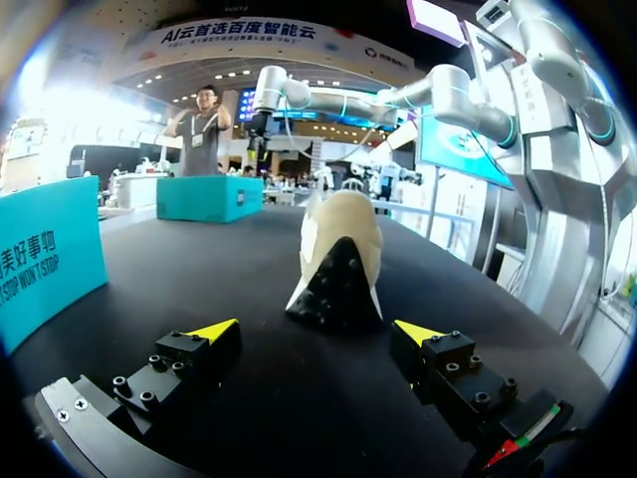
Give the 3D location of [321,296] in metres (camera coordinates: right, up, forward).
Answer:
(0.004, -0.043, 0.171)

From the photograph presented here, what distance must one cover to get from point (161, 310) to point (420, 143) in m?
1.773

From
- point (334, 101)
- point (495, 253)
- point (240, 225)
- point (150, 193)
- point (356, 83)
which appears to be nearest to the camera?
point (240, 225)

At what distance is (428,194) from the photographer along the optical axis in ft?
9.319

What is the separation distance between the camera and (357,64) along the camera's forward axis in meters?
5.124

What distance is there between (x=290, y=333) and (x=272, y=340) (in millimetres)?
19

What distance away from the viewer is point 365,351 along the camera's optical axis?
0.513 feet

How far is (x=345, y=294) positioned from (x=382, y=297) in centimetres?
10.5

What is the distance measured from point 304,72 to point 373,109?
7316mm

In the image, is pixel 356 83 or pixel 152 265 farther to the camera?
pixel 356 83

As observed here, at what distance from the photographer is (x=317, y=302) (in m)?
0.175

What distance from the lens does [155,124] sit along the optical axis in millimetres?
4536

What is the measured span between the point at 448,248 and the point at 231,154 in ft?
23.559

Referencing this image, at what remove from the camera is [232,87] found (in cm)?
563.4

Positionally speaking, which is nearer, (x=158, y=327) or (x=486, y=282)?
(x=158, y=327)

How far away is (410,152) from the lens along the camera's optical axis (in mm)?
5597

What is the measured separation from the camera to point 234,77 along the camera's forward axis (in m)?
5.049

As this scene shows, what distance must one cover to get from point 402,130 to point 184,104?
7.355 m

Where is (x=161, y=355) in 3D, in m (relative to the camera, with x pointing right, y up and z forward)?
(-0.057, -0.041, 0.054)

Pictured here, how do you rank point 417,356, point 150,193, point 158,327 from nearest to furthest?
1. point 417,356
2. point 158,327
3. point 150,193

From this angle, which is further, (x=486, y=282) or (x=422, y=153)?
(x=422, y=153)

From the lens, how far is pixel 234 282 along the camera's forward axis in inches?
9.92

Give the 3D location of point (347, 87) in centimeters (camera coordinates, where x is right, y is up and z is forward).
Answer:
(116.9, 586.2, 624.3)
